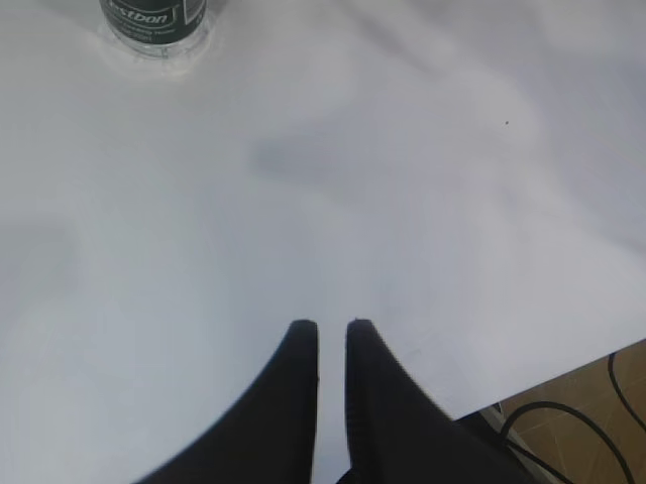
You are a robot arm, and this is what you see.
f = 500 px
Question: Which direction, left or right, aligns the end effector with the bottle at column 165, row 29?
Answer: left

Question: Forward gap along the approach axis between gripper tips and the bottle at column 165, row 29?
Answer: about 7.6in

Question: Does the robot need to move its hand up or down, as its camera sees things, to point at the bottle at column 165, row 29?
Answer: up

